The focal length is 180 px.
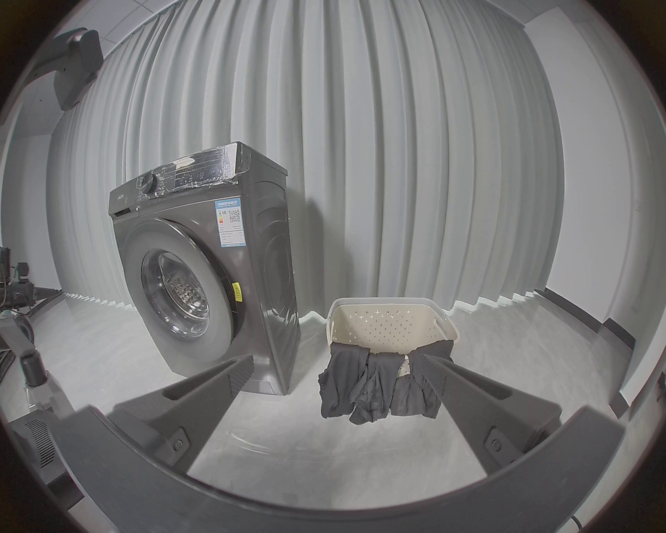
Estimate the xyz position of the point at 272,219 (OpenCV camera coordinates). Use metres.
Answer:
(-0.194, -0.150, 0.553)

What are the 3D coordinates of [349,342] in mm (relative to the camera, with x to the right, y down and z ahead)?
(69, 317, 717)

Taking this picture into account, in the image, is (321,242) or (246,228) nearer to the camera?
(246,228)

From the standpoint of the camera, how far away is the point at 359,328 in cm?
69.1

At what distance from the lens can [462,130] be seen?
0.735 metres

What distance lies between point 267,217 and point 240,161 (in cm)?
19.5

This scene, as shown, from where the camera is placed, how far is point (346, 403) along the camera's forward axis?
43.0cm

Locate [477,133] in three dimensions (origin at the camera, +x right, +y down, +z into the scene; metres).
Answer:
(0.891, -0.819, 0.761)

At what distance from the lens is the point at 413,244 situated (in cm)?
100.1

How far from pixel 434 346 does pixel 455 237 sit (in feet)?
2.675

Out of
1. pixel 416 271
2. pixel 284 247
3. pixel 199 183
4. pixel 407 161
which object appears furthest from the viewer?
pixel 416 271

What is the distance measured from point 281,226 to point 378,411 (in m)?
0.674

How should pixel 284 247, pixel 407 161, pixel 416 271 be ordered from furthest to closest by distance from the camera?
pixel 416 271
pixel 407 161
pixel 284 247

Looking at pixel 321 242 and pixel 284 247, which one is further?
pixel 321 242

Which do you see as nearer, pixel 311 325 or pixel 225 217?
pixel 225 217

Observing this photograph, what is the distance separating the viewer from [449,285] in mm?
1044

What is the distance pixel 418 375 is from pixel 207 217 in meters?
0.661

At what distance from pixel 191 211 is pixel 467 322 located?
1.442 m

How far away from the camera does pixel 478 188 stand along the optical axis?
0.882 m

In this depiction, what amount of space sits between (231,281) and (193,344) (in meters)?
0.321

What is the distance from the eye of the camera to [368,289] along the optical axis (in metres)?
1.024

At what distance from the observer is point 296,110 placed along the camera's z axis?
73.4cm

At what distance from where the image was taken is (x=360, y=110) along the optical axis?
2.390 feet
